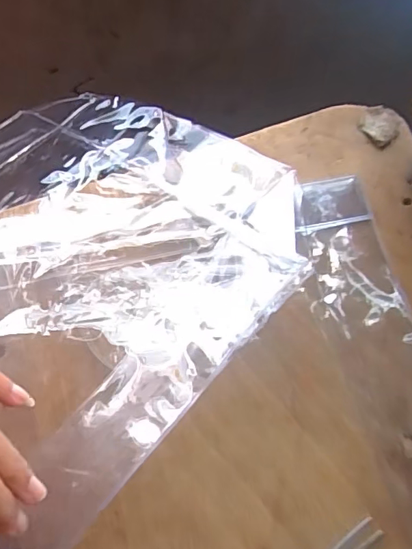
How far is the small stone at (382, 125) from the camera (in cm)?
32.7
